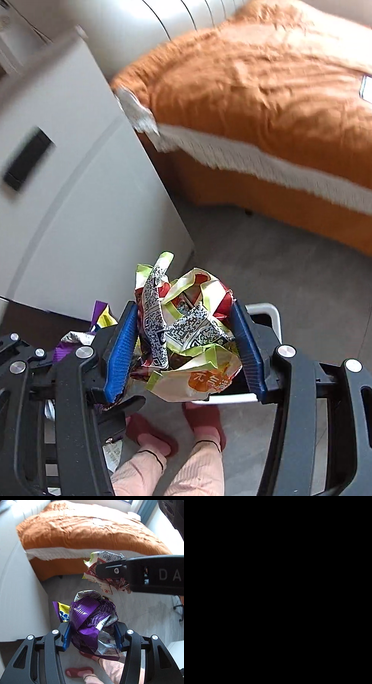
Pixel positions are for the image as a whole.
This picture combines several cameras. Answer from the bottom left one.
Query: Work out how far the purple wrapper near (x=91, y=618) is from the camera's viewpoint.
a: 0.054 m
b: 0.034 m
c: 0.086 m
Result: c
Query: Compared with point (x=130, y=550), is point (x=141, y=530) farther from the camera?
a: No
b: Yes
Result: b
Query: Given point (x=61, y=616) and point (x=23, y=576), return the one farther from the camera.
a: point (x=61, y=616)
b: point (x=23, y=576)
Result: b
